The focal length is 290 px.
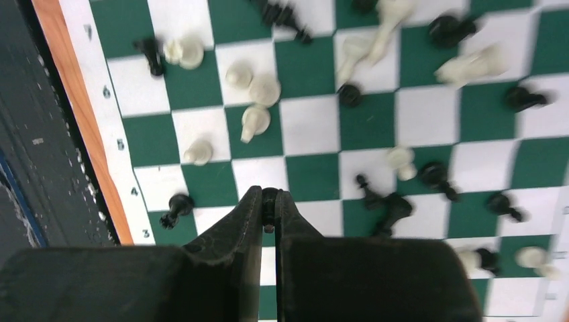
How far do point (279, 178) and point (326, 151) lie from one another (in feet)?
0.12

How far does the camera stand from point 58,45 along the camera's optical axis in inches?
7.35

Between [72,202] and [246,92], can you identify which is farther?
[72,202]

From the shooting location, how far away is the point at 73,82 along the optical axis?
194mm

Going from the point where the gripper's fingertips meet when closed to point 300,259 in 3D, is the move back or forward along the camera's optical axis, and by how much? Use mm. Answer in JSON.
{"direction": "back", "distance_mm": 117}

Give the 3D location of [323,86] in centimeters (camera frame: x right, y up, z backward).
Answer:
(2.6, 4.6, -18.1)

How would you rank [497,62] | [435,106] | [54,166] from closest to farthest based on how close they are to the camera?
[497,62]
[435,106]
[54,166]

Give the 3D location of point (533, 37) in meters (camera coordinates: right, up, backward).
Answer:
(0.144, 0.070, -0.163)

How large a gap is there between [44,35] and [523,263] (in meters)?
0.37

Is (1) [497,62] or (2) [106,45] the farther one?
(2) [106,45]

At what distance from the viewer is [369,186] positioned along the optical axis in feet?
0.65

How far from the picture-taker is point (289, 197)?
12.7 centimetres

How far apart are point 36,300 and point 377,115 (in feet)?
0.60

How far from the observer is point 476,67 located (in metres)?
0.16

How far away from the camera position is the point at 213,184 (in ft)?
0.69

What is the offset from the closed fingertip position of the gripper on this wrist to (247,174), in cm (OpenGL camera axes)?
(-1.8, 0.8, -5.5)

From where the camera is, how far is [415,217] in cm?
20.5

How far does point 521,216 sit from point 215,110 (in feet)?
0.72

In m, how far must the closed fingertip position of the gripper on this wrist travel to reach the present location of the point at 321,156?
0.06

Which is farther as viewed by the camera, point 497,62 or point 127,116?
point 127,116

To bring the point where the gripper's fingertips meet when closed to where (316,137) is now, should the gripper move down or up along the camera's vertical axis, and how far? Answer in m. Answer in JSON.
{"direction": "up", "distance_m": 0.033}

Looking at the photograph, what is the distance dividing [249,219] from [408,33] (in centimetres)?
14.5

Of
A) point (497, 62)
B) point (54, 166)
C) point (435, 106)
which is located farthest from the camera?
point (54, 166)

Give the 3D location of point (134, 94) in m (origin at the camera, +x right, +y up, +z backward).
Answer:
(-0.099, 0.043, -0.192)

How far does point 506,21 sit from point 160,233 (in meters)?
0.27

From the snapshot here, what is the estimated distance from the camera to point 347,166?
197 mm

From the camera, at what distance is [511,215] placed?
0.20 m
